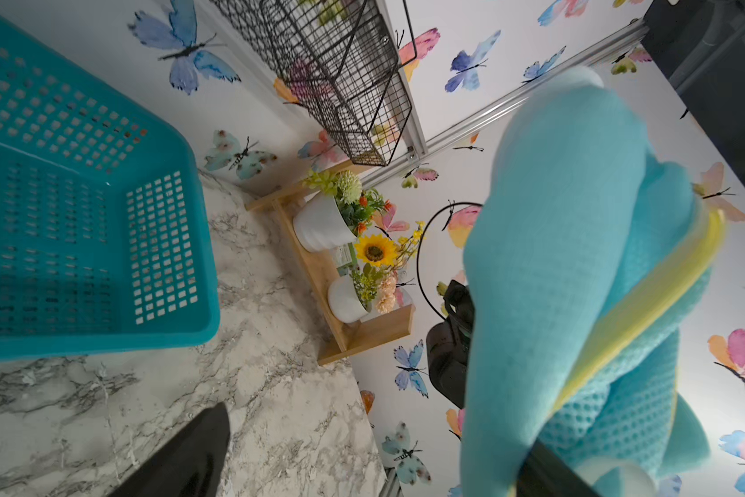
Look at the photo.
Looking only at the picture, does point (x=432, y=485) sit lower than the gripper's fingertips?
yes
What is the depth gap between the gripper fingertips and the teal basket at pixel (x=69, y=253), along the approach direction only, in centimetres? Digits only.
21.7
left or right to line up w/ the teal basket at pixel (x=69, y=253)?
left
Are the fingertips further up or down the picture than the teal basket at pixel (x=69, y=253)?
down
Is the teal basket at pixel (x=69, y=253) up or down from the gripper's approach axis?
down
